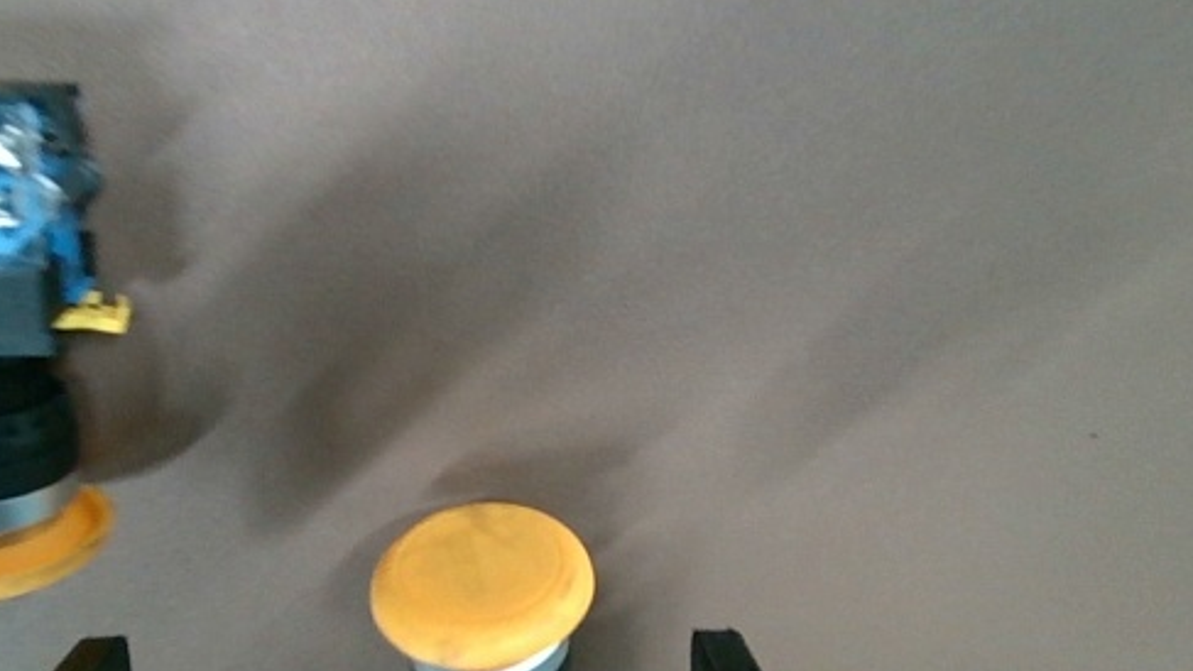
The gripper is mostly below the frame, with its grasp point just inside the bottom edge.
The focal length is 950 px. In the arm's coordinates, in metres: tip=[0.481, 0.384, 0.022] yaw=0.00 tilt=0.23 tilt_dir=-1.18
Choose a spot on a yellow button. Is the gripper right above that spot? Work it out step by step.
Yellow button: at (483, 608)
Going straight down, the gripper lands at: (413, 650)
Gap right in the picture ≈ 0.012 m
Gap up in the picture ≈ 0.011 m
Picture right, in the arm's axes = (cos(yaw), sin(yaw)) = (cos(0.00), sin(0.00)) = (1.000, 0.000)
Picture up, in the arm's axes = (-sin(yaw), cos(yaw)) = (0.000, 1.000)
Move = gap right × picture right + gap up × picture up = 0.012 × (1.000, 0.000) + 0.011 × (0.000, 1.000) = (0.012, 0.011) m
New position = tip + move = (0.481, 0.384) + (0.012, 0.011) = (0.493, 0.395) m
Distance to move = √(0.012² + 0.011²) = 0.016 m
Lined up (within 0.02 m)? 0.016 < 0.02, so yes
